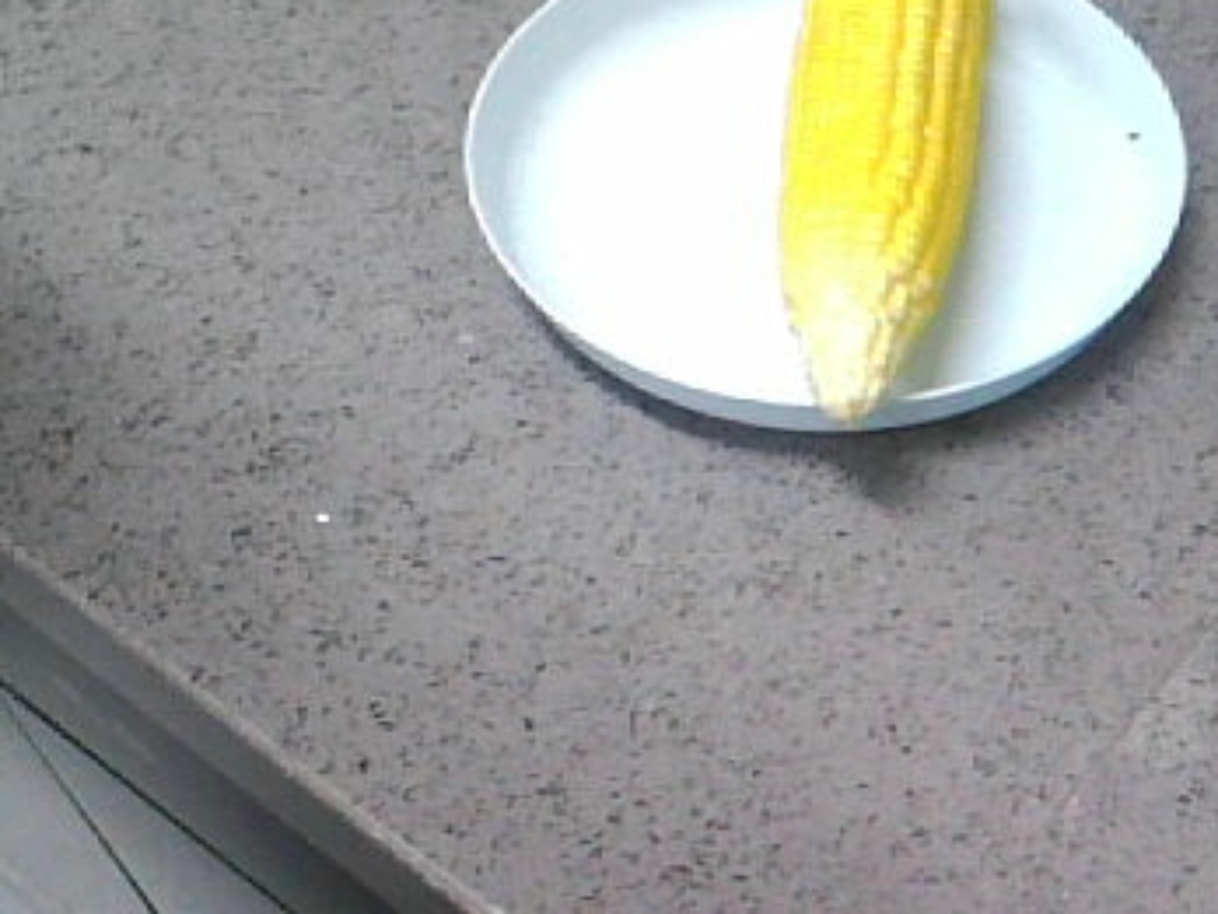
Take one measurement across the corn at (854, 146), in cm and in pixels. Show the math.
Real span ~ 4.5 cm
Edges: (785, 139), (973, 158)
Apparent span = sqrt((973 - 785)**2 + (158 - 139)**2) = 189 px
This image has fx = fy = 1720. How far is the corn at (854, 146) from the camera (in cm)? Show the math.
Depth = focal length * real span / apparent span = 1720 * 4.5 / 189 = 41.0 cm
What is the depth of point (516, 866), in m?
0.349
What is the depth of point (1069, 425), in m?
0.418
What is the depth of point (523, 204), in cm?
44.4
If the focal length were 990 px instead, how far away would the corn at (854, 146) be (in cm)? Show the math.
Depth = focal length * real span / apparent span = 990 * 4.5 / 189 = 23.6 cm
